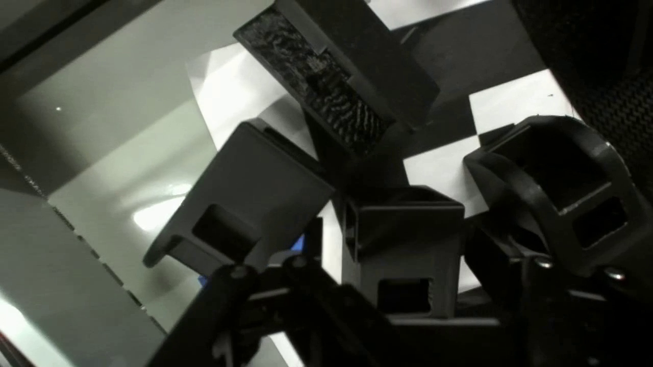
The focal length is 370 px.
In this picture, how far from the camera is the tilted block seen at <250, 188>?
about 0.144 m

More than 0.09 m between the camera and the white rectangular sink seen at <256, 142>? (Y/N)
I don't see a white rectangular sink.

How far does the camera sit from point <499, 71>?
about 0.191 m

